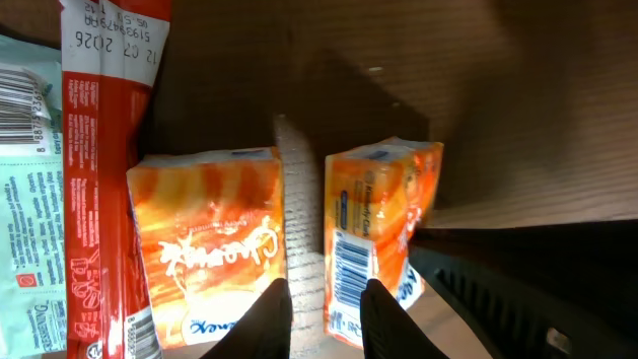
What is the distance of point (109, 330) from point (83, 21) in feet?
0.34

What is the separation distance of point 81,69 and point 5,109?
25mm

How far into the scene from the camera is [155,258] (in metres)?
0.12

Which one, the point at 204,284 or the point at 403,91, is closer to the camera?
the point at 204,284

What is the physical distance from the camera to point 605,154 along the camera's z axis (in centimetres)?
17.8

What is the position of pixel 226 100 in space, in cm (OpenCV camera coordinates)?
(-3.7, -3.1, 13.2)

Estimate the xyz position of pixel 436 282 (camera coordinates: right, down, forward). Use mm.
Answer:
(50, 43, 138)

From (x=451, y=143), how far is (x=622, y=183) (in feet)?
0.39

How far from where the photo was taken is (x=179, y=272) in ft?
0.39

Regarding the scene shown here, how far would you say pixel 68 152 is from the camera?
0.340ft

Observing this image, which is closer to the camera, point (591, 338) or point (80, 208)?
point (591, 338)

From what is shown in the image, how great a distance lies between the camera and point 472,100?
15.3 cm

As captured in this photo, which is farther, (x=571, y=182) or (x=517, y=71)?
(x=571, y=182)

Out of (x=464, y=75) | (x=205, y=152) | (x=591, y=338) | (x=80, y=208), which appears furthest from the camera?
(x=464, y=75)

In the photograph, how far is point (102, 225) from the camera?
10.9cm

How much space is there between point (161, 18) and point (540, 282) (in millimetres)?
150

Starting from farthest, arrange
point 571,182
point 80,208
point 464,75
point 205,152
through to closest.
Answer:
point 571,182
point 464,75
point 205,152
point 80,208

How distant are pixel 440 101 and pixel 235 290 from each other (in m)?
0.12

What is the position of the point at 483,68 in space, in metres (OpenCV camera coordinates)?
(0.076, -0.051, 0.150)

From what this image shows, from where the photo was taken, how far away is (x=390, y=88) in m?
0.14

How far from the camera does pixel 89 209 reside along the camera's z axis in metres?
0.11

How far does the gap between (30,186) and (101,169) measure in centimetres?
2.2

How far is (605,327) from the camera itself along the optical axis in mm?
78
